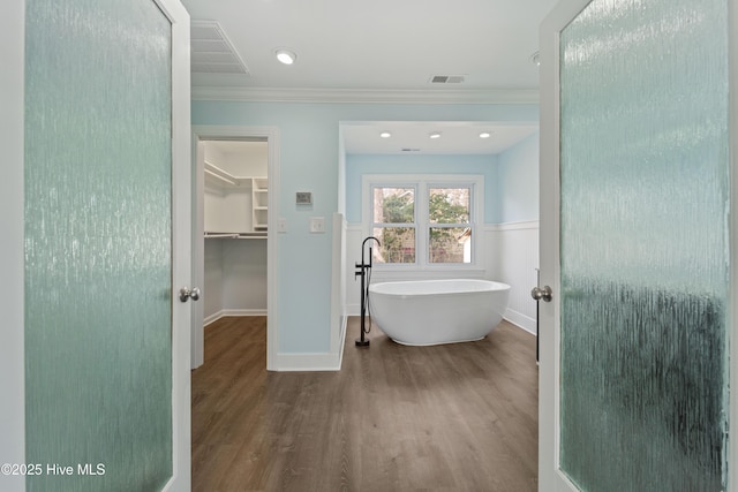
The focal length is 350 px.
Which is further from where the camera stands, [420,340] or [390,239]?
[390,239]

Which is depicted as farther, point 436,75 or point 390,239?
point 390,239

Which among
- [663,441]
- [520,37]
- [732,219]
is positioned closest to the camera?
[732,219]

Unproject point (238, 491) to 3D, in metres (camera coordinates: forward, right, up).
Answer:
(1.48, -0.55, -1.02)

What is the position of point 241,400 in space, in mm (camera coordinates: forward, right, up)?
(2334, -840, -1018)

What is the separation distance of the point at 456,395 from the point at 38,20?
8.37 feet

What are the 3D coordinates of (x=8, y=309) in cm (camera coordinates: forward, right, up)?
(59, -60, -11)

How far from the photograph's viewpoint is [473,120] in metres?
2.98

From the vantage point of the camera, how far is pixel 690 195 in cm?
76

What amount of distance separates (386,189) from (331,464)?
13.1 feet

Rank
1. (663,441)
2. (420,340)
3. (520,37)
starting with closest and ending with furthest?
(663,441) < (520,37) < (420,340)

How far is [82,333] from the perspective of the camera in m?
0.81

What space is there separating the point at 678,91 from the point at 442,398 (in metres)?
2.08

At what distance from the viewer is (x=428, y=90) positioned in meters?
2.89

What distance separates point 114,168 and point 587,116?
1344 mm

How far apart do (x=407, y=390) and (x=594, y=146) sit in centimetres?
198

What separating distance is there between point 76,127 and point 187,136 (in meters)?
0.57

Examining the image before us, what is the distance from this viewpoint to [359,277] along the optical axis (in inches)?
199

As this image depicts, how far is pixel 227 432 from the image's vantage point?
6.32 ft

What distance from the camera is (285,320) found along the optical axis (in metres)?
2.91

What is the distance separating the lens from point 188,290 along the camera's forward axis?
1.28 m

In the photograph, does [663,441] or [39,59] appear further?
[663,441]

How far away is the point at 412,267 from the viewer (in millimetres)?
5102
